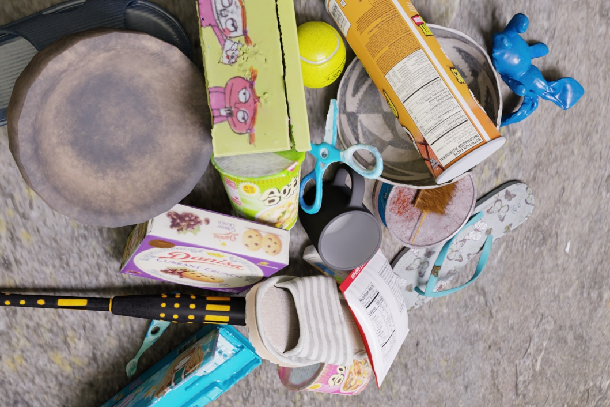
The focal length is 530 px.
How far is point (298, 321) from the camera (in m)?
0.621
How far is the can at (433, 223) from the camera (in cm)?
69.1
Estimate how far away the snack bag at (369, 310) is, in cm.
68.4
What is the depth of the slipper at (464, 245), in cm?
74.8
